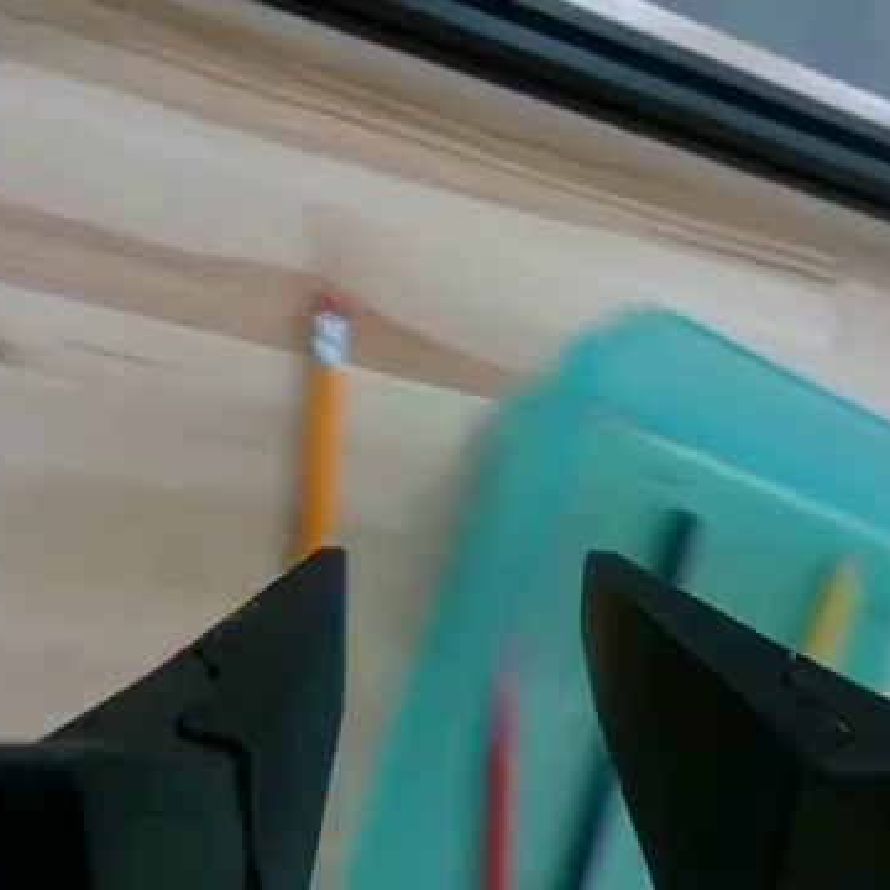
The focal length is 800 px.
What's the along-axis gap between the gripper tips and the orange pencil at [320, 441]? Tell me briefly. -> Around 11.2 cm forward.
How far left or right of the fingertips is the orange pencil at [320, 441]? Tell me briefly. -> For the orange pencil at [320, 441]: 3.4 cm to the left.
